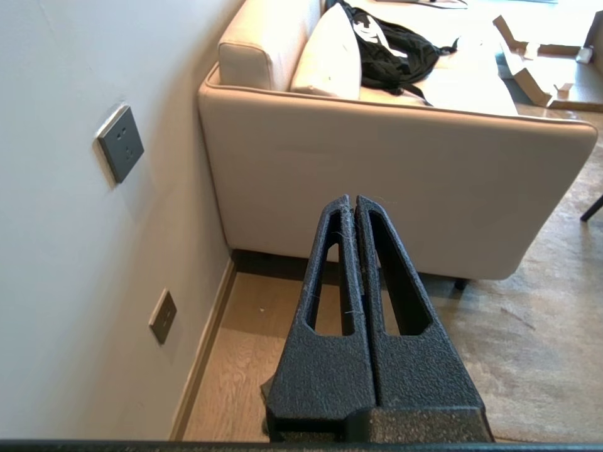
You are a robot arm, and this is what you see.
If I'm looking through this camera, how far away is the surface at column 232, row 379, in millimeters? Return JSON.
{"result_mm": 1134}
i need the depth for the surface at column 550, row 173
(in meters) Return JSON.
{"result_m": 0.873}
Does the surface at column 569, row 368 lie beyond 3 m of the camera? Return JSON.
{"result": false}
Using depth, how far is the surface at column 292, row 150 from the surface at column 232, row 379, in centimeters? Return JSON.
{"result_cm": 64.9}
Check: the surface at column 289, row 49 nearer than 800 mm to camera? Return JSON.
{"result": false}
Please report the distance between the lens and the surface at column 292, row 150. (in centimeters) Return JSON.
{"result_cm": 94.1}
